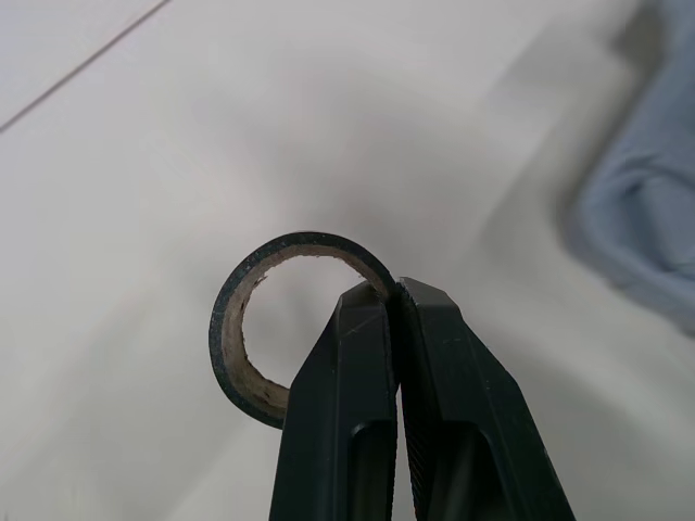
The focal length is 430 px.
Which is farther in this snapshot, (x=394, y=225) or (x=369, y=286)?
(x=394, y=225)

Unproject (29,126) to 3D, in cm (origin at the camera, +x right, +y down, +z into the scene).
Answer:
(-12.7, -5.3, 16.9)

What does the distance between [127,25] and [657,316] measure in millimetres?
234

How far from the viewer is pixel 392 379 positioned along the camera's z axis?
0.207 feet

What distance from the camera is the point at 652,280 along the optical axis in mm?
125

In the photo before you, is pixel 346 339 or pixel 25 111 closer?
pixel 346 339

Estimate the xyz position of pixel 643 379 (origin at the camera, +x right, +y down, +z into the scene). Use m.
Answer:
(0.089, 0.036, 0.127)

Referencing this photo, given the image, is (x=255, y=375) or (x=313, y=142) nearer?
(x=255, y=375)

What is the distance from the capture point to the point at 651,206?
0.14 metres

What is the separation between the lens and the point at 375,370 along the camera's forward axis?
64mm

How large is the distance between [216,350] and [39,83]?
0.554ft

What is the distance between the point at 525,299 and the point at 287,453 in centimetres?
10.2

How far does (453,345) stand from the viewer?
6.9 cm

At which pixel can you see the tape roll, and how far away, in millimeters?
(306, 241), 85 millimeters

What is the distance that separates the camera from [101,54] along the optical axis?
18.0cm

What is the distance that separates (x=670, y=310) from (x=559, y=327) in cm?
3.4

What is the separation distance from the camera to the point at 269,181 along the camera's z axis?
0.15 m

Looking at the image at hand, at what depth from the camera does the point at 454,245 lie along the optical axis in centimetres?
14.3
